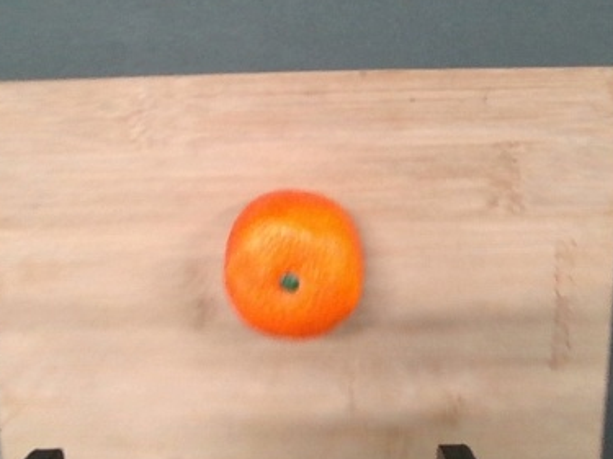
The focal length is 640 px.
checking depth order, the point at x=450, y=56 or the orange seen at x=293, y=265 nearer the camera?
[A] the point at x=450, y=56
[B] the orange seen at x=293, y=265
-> B
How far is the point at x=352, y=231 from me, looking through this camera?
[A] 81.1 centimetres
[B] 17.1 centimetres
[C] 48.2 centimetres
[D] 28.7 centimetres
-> D
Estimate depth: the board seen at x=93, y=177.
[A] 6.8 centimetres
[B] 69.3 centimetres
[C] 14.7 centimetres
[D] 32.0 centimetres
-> D
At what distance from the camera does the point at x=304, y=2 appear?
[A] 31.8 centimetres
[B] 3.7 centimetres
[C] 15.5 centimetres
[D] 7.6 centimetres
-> A
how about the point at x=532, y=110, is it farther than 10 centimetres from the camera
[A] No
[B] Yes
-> B
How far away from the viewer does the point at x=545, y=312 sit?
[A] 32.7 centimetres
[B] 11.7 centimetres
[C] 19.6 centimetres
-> A
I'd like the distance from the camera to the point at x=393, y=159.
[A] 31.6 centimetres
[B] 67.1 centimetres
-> A
